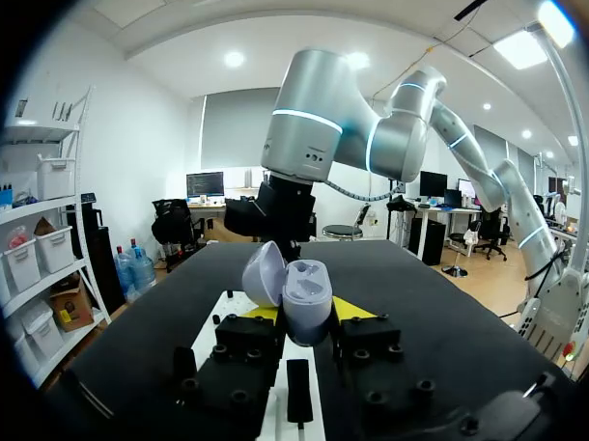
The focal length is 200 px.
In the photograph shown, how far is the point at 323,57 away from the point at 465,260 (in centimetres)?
290.7

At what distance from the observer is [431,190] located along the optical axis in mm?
2336

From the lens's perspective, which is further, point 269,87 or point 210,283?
point 269,87

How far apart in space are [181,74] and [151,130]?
0.831 m

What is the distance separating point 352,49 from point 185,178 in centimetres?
290.7

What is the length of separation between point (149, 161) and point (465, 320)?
9.575 feet

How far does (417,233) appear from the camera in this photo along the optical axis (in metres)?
2.263

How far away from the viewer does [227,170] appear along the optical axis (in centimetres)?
284.4

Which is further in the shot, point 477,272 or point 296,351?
point 477,272

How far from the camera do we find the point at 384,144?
0.235 metres

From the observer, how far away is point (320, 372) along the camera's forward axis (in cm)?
18.1

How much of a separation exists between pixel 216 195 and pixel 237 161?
58.3 centimetres

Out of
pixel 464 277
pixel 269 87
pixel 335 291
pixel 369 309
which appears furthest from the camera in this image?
pixel 269 87

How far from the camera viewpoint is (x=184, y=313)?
285mm

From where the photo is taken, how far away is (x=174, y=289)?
0.357m

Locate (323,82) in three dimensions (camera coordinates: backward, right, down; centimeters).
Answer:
(-19.7, 3.2, -16.2)

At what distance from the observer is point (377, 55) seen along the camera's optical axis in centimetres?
155.7

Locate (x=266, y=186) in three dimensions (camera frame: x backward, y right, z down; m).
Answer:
(-0.265, -0.037, -0.045)

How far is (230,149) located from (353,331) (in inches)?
121.85

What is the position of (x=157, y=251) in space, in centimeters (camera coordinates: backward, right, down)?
(-222.9, -181.2, 40.0)

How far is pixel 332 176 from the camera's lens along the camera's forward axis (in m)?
2.822

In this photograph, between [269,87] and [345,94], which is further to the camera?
[269,87]

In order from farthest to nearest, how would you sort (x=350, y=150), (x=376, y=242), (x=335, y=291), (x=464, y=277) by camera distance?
(x=464, y=277)
(x=376, y=242)
(x=335, y=291)
(x=350, y=150)
